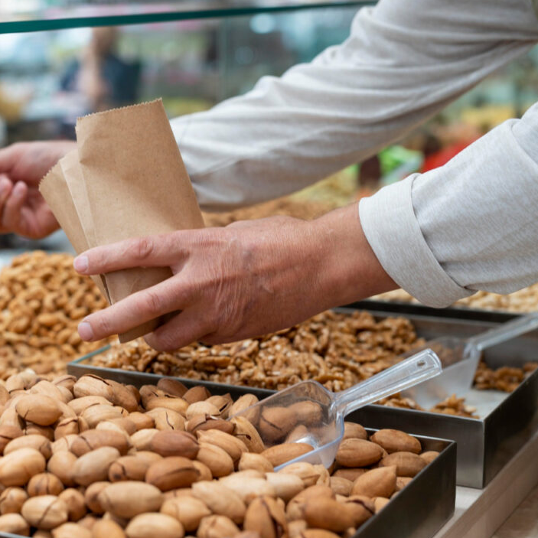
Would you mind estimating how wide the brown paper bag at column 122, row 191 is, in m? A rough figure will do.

0.11m

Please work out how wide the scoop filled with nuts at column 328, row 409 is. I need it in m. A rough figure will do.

0.05m

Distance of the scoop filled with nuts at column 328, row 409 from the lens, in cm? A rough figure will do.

95cm

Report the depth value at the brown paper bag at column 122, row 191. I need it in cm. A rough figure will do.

101cm

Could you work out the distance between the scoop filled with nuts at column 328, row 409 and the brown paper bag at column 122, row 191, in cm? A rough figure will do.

21cm

